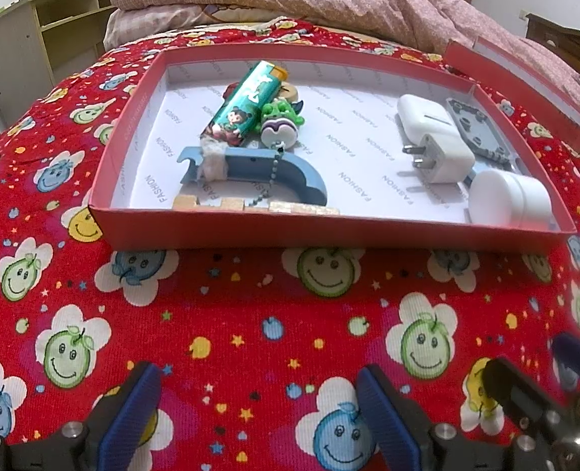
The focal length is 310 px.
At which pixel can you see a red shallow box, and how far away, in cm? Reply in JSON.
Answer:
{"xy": [320, 236], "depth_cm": 13.0}

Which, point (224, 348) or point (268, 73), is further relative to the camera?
point (268, 73)

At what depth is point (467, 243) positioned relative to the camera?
5.65 inches

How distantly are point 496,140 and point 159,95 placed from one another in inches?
10.15

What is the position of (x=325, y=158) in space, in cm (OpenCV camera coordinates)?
(2.1, -4.6, 17.8)

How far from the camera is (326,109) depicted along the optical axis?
21.1cm

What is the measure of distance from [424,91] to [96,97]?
297mm

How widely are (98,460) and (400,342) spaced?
12.0 cm

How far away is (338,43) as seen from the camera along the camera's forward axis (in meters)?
0.408

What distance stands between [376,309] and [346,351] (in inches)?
0.94

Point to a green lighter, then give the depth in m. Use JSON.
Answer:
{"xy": [250, 105], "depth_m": 0.173}

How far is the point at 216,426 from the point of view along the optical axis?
96mm

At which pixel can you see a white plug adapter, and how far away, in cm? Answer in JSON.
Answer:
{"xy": [441, 155], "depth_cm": 16.1}

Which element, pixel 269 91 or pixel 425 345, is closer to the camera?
pixel 425 345

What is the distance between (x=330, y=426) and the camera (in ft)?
0.328

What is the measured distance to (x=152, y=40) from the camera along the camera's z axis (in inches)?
16.75

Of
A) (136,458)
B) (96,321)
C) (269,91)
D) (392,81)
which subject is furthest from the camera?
(392,81)

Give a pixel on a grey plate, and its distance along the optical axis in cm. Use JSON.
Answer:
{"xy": [479, 130], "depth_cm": 20.1}

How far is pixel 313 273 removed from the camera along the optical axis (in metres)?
0.135

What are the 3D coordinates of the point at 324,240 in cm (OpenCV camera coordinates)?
(1.5, 0.2, 13.5)

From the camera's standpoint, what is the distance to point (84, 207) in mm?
146

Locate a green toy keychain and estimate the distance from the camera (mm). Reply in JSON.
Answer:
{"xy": [282, 120], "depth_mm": 164}
